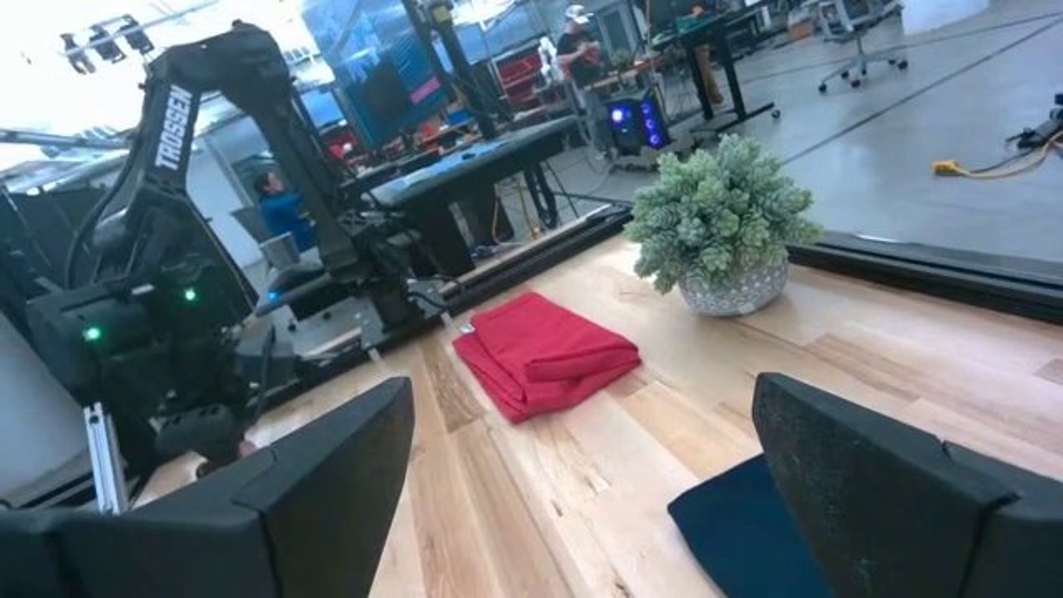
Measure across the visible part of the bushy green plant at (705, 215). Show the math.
Real size: about 13.1 cm
Edges: (632, 238), (797, 188)
Size in the image = sqrt((797 - 632)^2 + (238 - 188)^2) = 172 px
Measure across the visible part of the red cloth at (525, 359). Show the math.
Real size: about 12.3 cm
Edges: (484, 386), (588, 320)
Size in the image = sqrt((588 - 484)^2 + (386 - 320)^2) = 123 px
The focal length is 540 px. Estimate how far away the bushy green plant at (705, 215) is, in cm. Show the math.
Depth = focal length * real size / size in the image = 540 * 13.1 / 172 = 41.1 cm
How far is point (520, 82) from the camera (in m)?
4.225
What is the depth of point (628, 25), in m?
4.091
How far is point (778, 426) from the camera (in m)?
0.097
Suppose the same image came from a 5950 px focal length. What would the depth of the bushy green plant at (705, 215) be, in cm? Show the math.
Depth = focal length * real size / size in the image = 5950 * 13.1 / 172 = 453.2 cm
